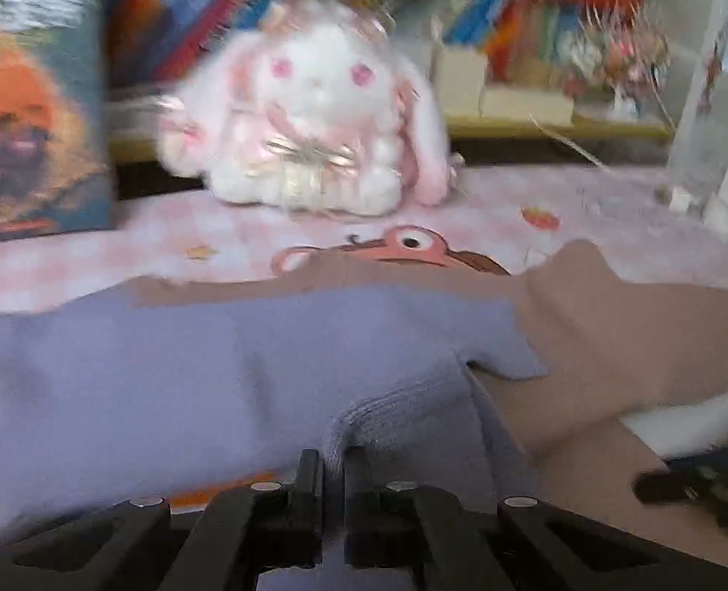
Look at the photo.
Find the depth of pixel [412, 55]. I need it in cm. Round it.
=> 55 centimetres
Camera distance of pixel [703, 436]? I need it in cm. Round it.
=> 30 centimetres
What's the depth of pixel [58, 173] in this frame? I need it in cm. Round it.
=> 37 centimetres
Taking pixel [164, 348] as the reference, how far behind it is pixel [127, 219] in depth? I need it in cm. Round it.
=> 13 centimetres
How far apart are pixel [164, 348] and pixel [703, 436] in real space, point to point? I need it in cm. Round it.
=> 34 centimetres
Report the depth value at pixel [190, 105]. I need it in cm. Round it.
=> 42 centimetres
please estimate depth for pixel [507, 178]
I need it in cm. Round it.
=> 56 centimetres
